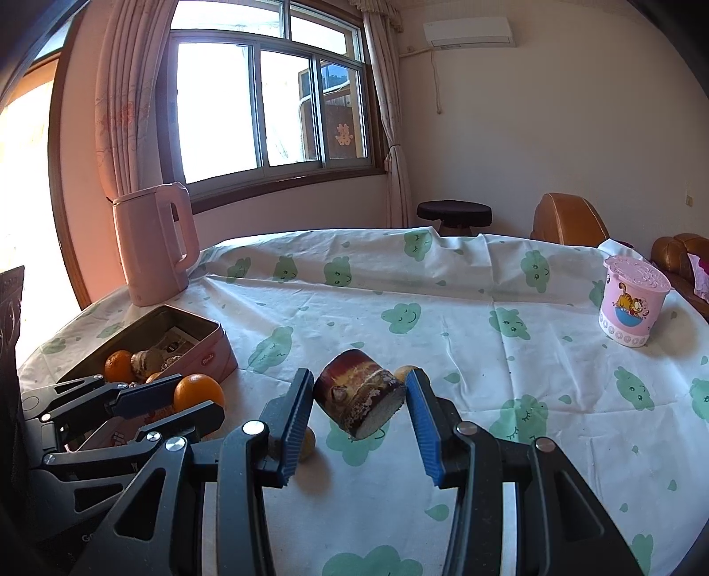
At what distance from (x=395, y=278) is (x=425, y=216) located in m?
1.745

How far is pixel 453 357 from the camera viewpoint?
0.236m

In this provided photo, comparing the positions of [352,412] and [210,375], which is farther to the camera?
[210,375]

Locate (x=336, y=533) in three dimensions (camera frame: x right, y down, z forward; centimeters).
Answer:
(-1.2, 12.8, 11.3)

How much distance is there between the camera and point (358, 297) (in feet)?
1.171

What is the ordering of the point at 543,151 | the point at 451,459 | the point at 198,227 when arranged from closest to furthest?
1. the point at 451,459
2. the point at 198,227
3. the point at 543,151

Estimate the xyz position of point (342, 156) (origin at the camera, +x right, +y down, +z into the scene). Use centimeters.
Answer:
(-11.8, -117.7, 191.8)

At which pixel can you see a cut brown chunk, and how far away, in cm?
(359, 395), 10.2 cm

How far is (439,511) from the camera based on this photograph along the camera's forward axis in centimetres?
11.9

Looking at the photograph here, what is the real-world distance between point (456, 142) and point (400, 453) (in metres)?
2.492

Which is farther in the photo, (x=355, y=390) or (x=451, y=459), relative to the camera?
(x=355, y=390)

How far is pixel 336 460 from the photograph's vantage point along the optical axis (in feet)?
0.522

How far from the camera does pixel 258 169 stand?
1313mm

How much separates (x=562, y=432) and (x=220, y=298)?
452 mm

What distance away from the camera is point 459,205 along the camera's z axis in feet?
6.378

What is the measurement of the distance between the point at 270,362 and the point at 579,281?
410 mm

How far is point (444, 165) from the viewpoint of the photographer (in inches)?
83.10

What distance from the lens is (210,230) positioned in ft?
3.738
